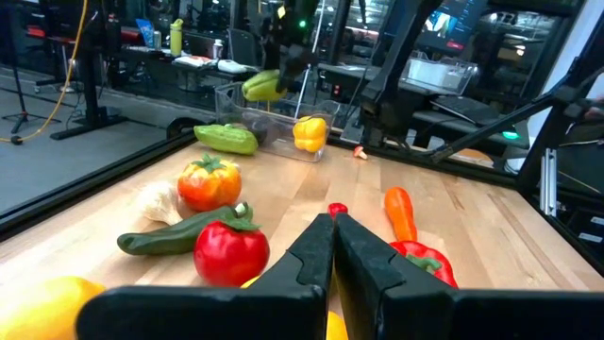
With equal real widths, which would appear wider in the image: the carrot or the red tomato at (231, 251)?

The red tomato

With the origin at the dark green cucumber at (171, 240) and x increasing to the left in the image, is the carrot's x coordinate negative or positive?

Negative

After turning the printed photo 180 degrees, which side of the carrot is the dark green cucumber on, left or right?

Right

If the carrot and the red tomato at (231, 251) swapped places, would the carrot end up farther from the camera than it is now?

No

